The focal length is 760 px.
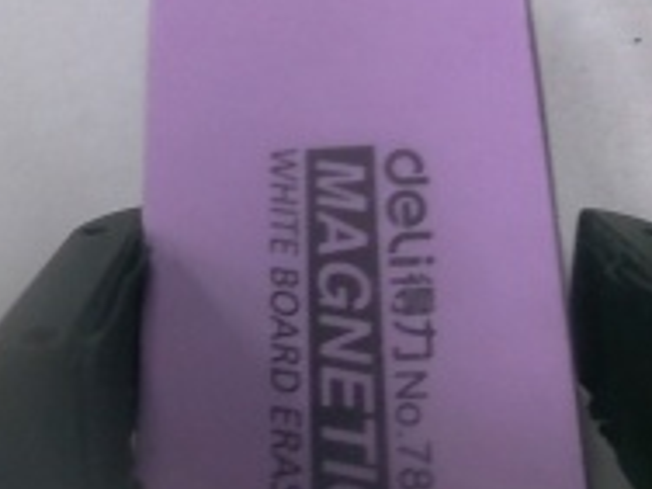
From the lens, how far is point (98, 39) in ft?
0.434

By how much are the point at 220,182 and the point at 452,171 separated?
2.4cm

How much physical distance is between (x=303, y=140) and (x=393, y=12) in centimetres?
1.8

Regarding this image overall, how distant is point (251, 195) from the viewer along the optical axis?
0.079m

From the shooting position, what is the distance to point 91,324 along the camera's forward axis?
0.070 m

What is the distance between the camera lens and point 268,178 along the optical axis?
0.260 ft

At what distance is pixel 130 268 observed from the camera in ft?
0.256

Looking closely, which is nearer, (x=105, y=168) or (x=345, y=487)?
(x=345, y=487)

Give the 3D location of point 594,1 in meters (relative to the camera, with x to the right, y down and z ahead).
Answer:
(0.045, -0.041, 0.126)

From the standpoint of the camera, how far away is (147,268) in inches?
3.11

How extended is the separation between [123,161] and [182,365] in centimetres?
6.0

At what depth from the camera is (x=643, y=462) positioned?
0.078 m

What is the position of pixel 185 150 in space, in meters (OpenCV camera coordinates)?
(-0.015, -0.010, 0.081)

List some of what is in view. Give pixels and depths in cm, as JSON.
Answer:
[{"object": "purple whiteboard eraser", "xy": [352, 303], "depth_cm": 7.5}]

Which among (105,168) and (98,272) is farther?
(105,168)

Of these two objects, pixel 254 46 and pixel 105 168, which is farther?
pixel 105 168

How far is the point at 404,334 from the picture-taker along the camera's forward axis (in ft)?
0.244

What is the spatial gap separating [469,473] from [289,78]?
4.4 centimetres
